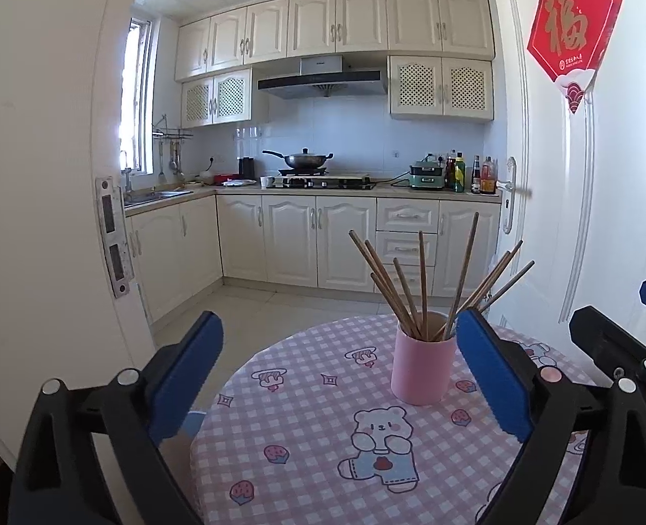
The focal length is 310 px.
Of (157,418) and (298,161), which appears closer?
(157,418)

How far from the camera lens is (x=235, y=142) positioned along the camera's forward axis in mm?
2597

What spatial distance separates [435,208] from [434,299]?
62.8cm

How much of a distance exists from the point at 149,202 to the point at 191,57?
1.451m

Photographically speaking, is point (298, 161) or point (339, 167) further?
point (339, 167)

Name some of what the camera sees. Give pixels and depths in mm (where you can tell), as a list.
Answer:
- pink cup (422,371): 351 mm
- pink checked cloth (318,484): 264 mm
- wok (305,163): 2179 mm
- red hanging (574,30)
- white door (604,198): 411 mm

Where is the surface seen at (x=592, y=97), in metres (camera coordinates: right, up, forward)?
(0.555, 0.319, 0.382)

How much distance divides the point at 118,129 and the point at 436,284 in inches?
78.75

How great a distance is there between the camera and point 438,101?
181.0 centimetres

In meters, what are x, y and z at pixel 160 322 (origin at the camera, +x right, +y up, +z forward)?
(-1.018, -0.400, 1.739)

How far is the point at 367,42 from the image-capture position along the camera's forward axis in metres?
1.698

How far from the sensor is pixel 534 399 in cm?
6.5

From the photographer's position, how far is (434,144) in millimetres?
2152

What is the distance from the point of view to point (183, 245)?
191.6 centimetres

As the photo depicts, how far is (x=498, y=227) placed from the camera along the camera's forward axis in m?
1.737

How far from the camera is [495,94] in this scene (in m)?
1.634

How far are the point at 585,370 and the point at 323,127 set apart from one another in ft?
7.839

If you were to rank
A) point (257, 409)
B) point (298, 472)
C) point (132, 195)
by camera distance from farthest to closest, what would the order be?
point (132, 195), point (257, 409), point (298, 472)
